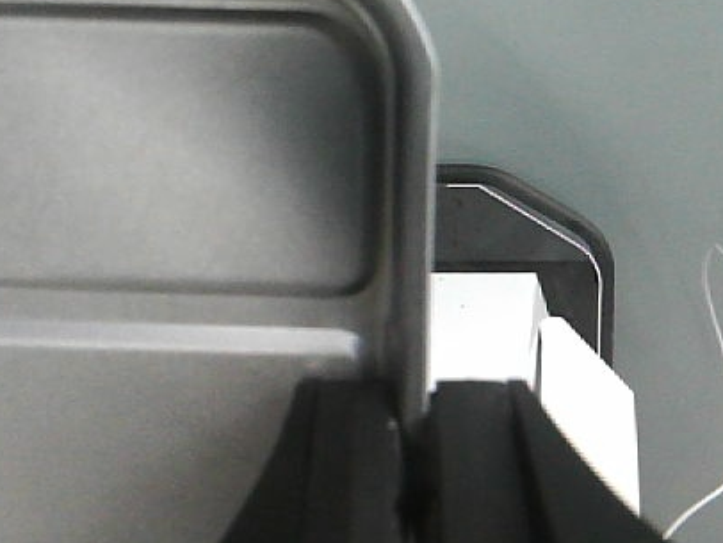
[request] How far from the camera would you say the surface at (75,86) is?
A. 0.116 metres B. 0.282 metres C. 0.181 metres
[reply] A
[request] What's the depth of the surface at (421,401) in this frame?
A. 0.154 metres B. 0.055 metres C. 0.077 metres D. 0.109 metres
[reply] D
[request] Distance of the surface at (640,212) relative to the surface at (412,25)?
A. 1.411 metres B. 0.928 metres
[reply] B
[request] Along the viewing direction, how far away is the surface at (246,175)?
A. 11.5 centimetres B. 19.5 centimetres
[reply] A
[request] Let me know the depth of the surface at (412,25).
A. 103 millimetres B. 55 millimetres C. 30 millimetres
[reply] A
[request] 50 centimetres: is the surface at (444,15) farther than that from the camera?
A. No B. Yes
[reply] B
